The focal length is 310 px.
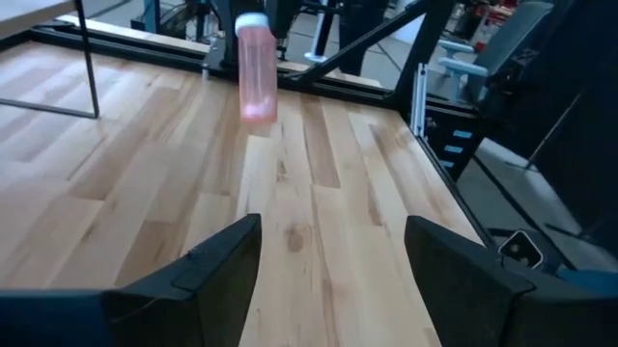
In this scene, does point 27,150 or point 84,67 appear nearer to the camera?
point 27,150

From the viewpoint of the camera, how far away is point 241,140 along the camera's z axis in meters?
0.46

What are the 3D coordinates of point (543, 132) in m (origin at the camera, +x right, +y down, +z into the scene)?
(1.961, -0.369, 2.617)

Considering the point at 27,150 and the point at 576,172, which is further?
the point at 576,172

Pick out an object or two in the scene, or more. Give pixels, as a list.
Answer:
- pink bottle (257,74)

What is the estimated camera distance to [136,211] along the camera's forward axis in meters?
0.32

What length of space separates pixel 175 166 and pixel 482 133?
68.3 centimetres

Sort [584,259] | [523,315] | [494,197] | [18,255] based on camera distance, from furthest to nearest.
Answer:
1. [494,197]
2. [584,259]
3. [18,255]
4. [523,315]

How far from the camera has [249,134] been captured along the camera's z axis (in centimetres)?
48.1

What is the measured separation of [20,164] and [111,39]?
0.40 m

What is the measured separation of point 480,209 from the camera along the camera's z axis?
2.04 meters

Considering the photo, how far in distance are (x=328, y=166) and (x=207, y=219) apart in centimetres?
19.8

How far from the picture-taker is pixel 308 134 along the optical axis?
523mm

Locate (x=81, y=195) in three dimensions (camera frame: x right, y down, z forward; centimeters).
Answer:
(-23.3, 1.9, 31.4)

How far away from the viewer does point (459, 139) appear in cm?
74.0

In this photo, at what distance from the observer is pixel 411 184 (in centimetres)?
47.3

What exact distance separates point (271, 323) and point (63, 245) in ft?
0.63

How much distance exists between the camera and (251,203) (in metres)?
0.36
